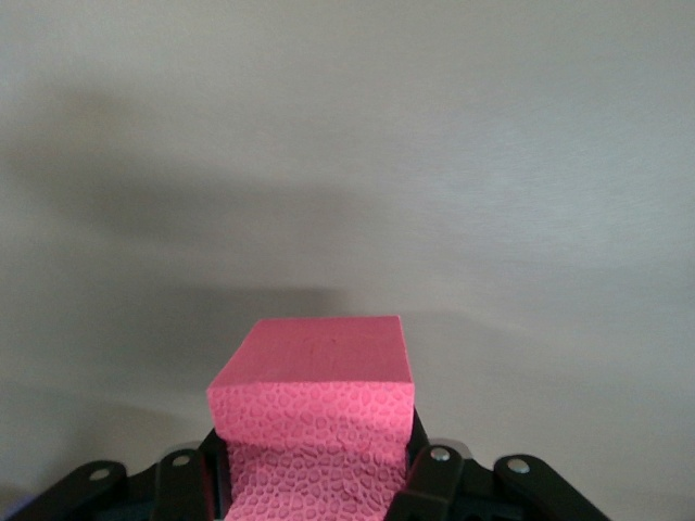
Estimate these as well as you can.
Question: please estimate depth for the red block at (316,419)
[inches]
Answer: 4.6 in.

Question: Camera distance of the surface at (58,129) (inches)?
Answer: 8.9 in.

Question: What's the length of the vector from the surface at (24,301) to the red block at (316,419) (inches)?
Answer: 8.3 in.

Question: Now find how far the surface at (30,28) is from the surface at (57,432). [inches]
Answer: 8.8 in.

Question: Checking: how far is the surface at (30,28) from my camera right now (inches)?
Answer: 8.6 in.

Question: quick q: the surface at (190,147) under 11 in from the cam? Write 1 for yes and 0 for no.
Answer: 1

